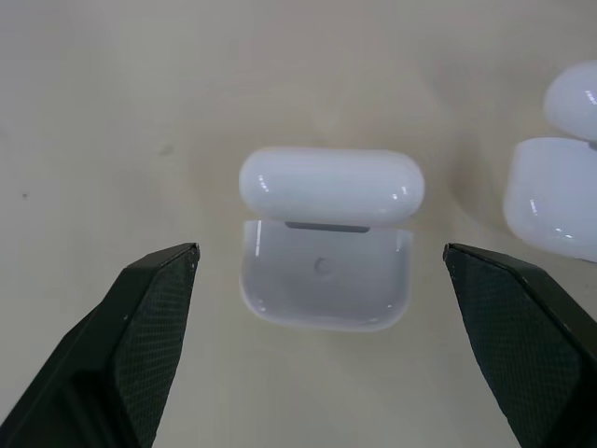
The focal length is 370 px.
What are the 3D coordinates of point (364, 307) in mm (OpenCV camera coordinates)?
(18, 22, 98)

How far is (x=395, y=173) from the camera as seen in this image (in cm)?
8.5

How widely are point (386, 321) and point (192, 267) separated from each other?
53 millimetres

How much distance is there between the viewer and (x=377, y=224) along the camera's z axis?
0.301 feet

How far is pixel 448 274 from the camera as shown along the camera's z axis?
0.112 metres

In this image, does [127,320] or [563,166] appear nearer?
[127,320]

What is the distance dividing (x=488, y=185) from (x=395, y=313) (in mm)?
53

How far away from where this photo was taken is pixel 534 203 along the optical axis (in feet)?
0.332

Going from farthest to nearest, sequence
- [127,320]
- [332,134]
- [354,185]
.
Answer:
[332,134] > [354,185] > [127,320]

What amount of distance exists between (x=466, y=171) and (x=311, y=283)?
0.063 metres

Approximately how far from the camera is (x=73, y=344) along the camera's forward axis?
0.196ft

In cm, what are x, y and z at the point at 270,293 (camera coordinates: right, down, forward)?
(-0.7, 1.9, 10.2)

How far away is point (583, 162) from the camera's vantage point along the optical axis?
0.099m

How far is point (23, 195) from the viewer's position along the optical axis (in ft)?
0.483

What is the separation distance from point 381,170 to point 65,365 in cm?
7.1

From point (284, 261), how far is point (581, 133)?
8.9cm

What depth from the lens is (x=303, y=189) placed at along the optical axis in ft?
0.284

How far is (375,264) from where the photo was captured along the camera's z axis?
0.099m

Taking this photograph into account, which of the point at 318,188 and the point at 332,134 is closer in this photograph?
the point at 318,188

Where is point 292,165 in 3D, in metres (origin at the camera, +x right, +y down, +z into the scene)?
(-0.001, -0.014, 0.087)

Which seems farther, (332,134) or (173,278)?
(332,134)

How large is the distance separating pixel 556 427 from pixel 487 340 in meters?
0.020

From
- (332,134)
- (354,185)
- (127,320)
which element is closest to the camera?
(127,320)
